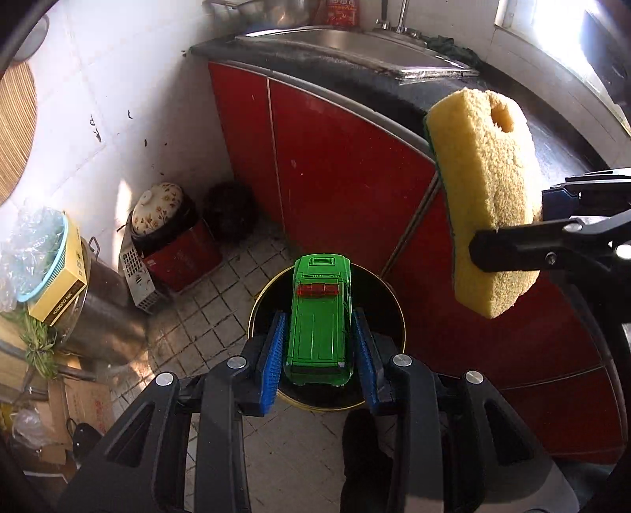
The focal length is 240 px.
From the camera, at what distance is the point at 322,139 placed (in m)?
0.397

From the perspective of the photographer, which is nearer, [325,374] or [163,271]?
[325,374]

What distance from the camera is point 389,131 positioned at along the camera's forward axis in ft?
0.909

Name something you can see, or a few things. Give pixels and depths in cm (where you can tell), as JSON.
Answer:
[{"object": "sponge", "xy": [489, 197], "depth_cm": 7.1}, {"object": "steel pot", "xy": [98, 315]}, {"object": "green toy car", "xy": [322, 315], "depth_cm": 11.0}, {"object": "steel sink", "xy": [355, 43]}, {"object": "round black bin", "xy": [390, 299], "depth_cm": 38.0}, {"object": "flowered ceramic pot", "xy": [157, 205], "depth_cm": 65.1}]

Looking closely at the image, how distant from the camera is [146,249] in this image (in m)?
0.658

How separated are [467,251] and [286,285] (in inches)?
13.81

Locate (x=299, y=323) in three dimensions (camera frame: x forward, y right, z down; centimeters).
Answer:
(10.8, -0.8, 3.1)

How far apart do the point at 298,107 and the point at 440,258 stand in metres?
0.358

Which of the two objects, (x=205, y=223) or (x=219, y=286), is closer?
(x=205, y=223)

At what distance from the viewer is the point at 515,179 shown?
7.4 cm

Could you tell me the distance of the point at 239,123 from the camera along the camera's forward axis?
62.5cm

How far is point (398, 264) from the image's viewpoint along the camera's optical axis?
445 millimetres

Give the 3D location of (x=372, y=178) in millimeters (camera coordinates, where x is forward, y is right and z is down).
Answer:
(362, 89, -123)

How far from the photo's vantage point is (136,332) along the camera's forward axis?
0.703 metres

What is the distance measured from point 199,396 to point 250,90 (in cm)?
61.1

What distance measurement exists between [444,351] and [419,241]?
0.996 feet

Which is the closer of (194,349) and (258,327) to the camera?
(258,327)

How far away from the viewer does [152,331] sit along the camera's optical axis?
2.555 ft
